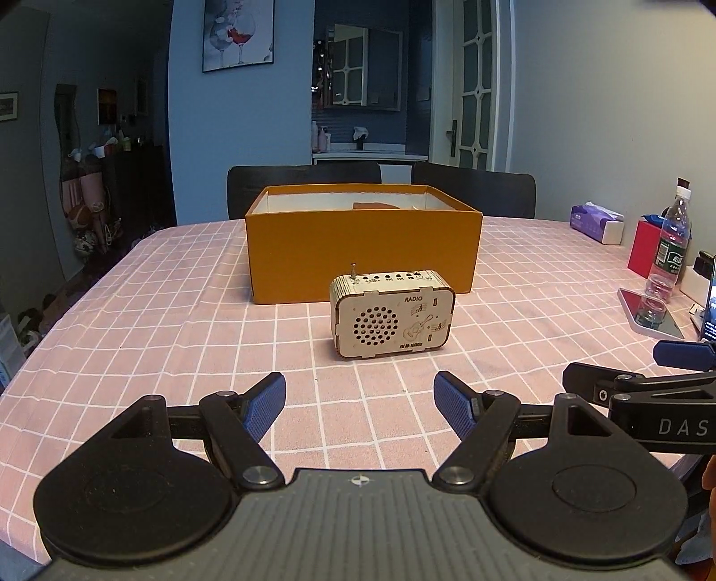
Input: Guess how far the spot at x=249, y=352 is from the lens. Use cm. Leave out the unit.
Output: 31.3
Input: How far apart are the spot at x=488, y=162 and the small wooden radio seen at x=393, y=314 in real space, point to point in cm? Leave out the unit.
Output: 135.3
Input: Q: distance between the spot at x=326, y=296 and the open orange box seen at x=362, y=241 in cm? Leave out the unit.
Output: 8.2
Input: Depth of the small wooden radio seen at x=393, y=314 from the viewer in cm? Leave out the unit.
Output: 29.4
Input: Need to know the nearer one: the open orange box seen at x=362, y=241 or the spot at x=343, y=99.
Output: open orange box seen at x=362, y=241
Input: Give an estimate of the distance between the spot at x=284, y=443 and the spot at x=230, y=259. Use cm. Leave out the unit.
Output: 38.8
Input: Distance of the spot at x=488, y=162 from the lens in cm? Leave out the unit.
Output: 135.3
